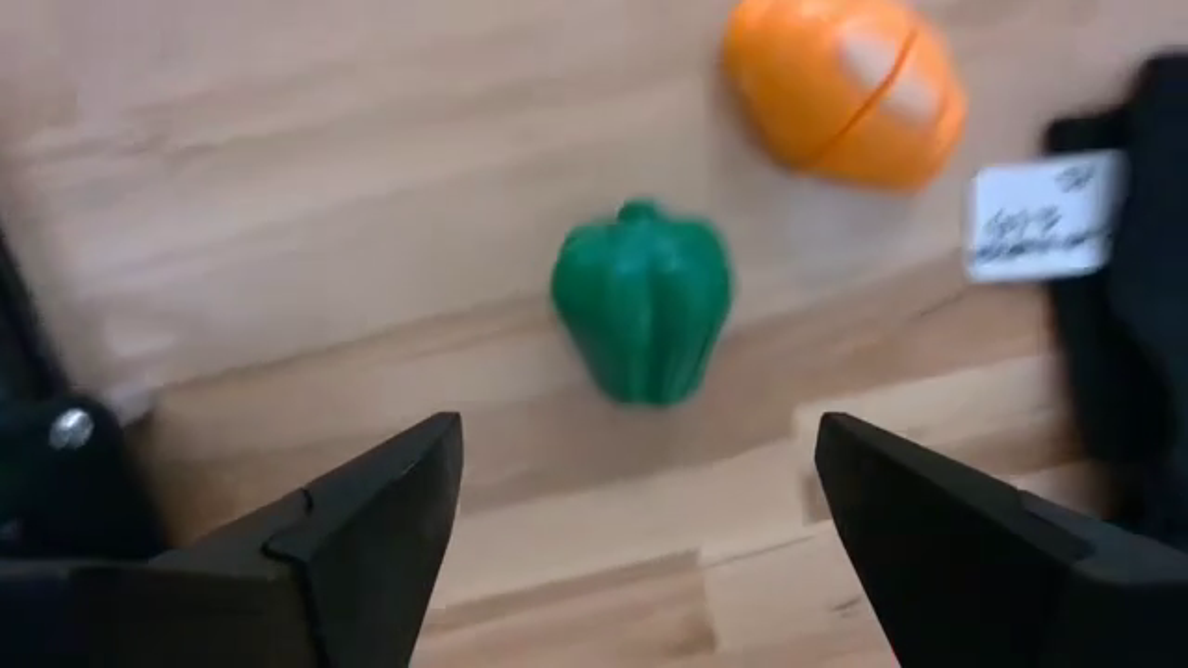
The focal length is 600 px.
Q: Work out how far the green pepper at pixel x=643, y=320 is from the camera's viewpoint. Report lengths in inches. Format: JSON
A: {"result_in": 5.9}
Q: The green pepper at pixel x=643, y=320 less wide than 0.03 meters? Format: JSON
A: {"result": false}
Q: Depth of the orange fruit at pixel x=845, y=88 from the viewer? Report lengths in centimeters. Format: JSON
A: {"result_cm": 15.0}
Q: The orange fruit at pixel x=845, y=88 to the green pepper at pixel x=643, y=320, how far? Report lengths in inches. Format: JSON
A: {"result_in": 3.0}
